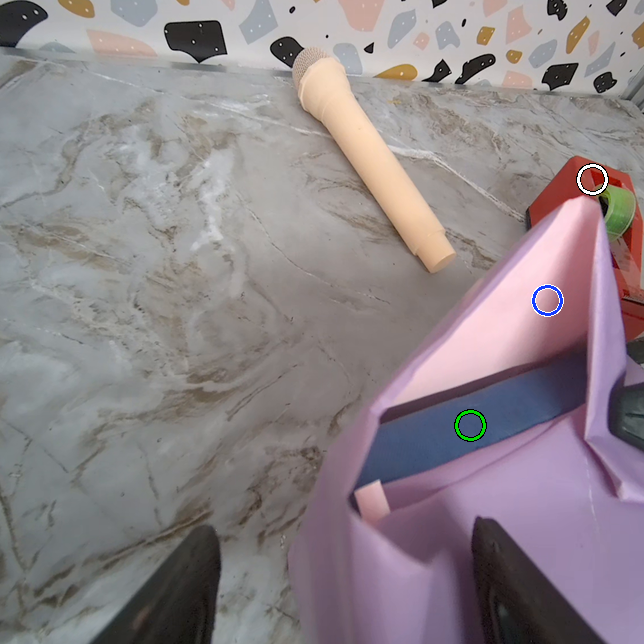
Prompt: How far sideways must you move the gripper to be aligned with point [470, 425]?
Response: right by 3.7 cm

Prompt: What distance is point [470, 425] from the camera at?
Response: 11.2 cm

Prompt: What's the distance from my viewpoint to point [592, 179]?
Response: 32.1 cm

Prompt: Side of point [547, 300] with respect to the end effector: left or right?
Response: right

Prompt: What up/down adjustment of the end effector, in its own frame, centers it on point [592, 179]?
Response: up by 5.0 cm

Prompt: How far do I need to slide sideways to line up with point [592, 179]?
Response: right by 21.0 cm

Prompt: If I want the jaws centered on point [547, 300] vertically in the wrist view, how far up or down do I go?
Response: up by 4.3 cm

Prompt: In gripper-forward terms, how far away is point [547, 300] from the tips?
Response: 4.5 cm

